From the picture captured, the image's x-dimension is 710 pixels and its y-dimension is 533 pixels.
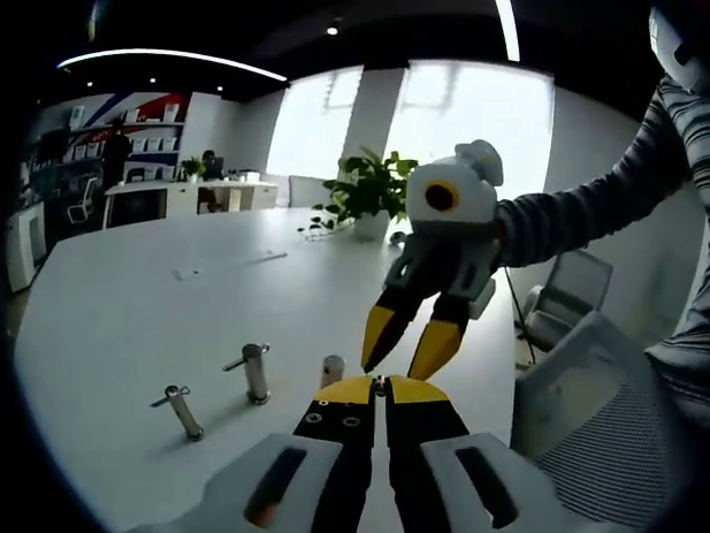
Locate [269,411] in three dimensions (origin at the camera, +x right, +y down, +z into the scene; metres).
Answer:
(-0.087, 0.142, 0.200)

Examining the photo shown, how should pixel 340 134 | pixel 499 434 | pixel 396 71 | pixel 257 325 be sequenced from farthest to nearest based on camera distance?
pixel 340 134
pixel 396 71
pixel 257 325
pixel 499 434

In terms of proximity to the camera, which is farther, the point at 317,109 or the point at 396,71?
the point at 317,109

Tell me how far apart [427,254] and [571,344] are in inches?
10.30

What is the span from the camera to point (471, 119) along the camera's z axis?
82.31 inches

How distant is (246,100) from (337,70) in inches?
106.49

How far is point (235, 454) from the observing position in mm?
143

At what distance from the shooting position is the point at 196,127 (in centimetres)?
367.6

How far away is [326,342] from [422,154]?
8.782 feet

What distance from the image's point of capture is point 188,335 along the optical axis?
10.46 inches

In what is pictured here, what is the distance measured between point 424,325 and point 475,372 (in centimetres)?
13.3

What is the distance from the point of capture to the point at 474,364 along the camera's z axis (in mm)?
319

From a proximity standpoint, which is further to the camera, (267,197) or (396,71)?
(267,197)

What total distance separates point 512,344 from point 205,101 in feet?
19.860

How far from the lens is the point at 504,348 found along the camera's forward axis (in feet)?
1.202

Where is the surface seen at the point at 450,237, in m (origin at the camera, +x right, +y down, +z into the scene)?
(0.082, -0.025, 0.198)

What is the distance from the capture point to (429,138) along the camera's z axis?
2400 millimetres

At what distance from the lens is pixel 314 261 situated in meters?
0.615

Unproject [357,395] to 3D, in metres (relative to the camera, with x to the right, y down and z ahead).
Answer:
(0.000, 0.053, 0.091)

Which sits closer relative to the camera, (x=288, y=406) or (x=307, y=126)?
(x=288, y=406)

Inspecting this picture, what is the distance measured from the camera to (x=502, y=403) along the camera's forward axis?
23.9 cm

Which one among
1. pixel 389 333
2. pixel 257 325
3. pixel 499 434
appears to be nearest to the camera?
pixel 389 333

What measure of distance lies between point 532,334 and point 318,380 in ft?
4.447
